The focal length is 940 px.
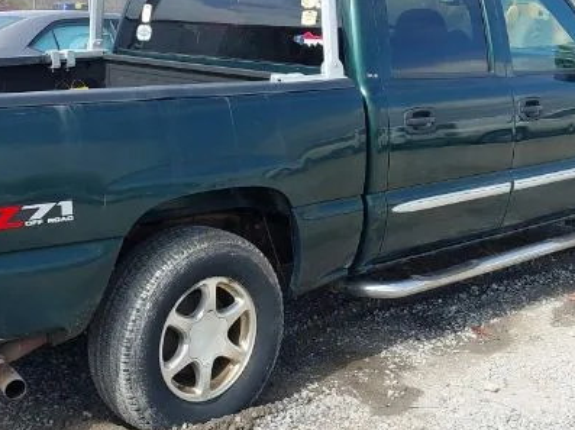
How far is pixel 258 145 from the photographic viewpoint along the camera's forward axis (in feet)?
11.7

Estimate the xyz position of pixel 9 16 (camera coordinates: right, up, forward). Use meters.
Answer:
(-2.63, 1.88, 8.79)

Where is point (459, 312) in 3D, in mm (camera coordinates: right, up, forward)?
(956, -537, 5225)

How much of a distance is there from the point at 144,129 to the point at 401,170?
4.59ft

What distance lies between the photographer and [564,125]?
511 centimetres

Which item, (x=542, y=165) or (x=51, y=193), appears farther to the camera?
(x=542, y=165)

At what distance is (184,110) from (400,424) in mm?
1548

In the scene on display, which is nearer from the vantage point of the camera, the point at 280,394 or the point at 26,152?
the point at 26,152

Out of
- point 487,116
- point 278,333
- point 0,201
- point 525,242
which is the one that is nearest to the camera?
point 0,201

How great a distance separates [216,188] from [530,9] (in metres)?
2.50

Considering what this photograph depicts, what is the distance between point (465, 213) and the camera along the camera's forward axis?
15.1 feet

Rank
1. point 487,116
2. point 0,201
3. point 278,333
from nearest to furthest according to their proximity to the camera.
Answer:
1. point 0,201
2. point 278,333
3. point 487,116

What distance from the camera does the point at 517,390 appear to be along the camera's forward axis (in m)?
4.22

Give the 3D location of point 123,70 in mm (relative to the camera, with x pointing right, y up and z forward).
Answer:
(-891, 789, 5071)

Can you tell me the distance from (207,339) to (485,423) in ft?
3.95

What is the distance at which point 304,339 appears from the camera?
4684 millimetres

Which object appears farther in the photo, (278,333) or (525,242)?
(525,242)

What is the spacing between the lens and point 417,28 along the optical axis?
171 inches

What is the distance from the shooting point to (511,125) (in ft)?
15.5

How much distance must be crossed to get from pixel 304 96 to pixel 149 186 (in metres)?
0.82

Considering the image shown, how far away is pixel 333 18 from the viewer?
3.98m

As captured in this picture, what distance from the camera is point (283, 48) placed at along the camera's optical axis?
14.3 ft

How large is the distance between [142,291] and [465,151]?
1.87m
